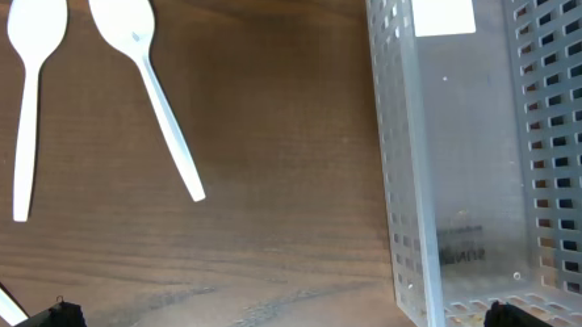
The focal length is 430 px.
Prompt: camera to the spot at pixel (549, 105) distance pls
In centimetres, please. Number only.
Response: 28.7

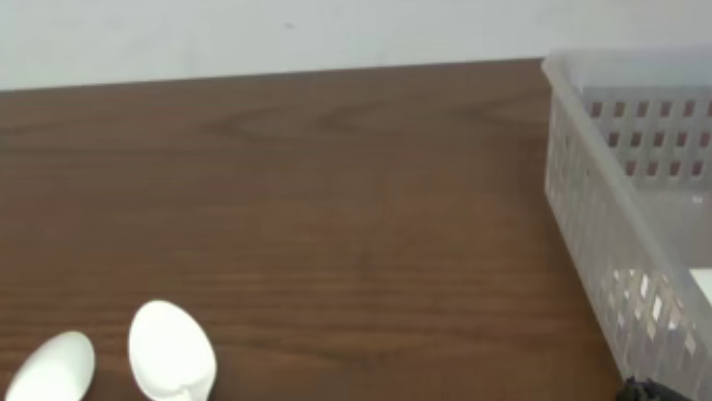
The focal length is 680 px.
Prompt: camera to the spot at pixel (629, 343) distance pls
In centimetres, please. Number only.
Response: 31.3

